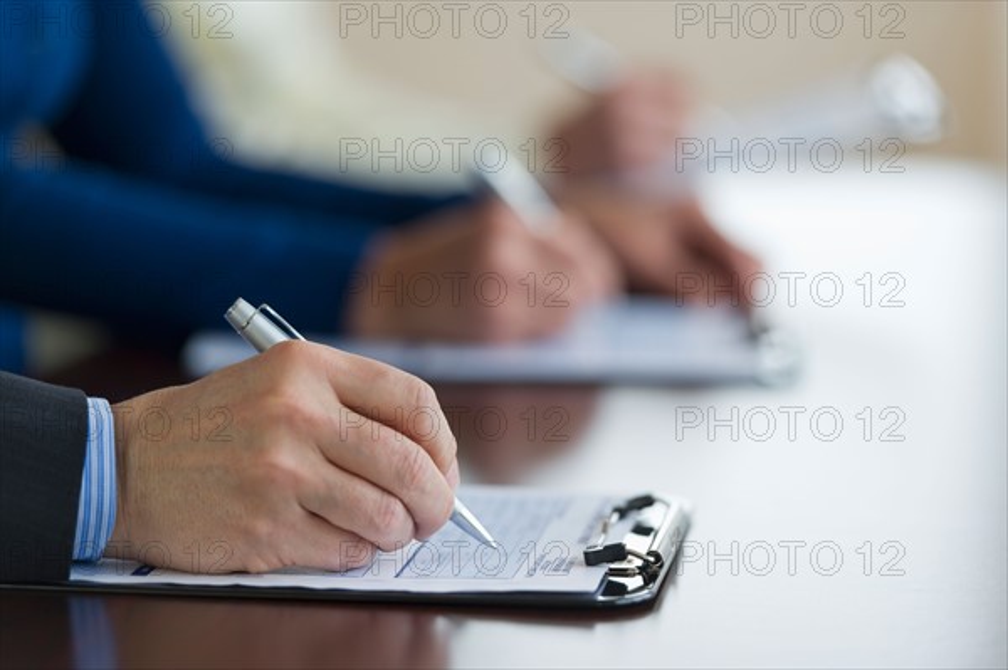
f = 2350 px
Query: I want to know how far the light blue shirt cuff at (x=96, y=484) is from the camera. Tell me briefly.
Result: Approximately 34.6 inches.
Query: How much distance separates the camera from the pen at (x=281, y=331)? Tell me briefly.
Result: Maybe 36.2 inches.
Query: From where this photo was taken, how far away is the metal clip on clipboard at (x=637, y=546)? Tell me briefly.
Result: Approximately 35.4 inches.
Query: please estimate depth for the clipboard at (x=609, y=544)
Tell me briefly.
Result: The clipboard at (x=609, y=544) sits about 35.0 inches away.
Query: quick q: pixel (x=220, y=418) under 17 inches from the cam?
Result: no
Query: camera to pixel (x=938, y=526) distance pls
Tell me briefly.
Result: I'd say 38.6 inches.
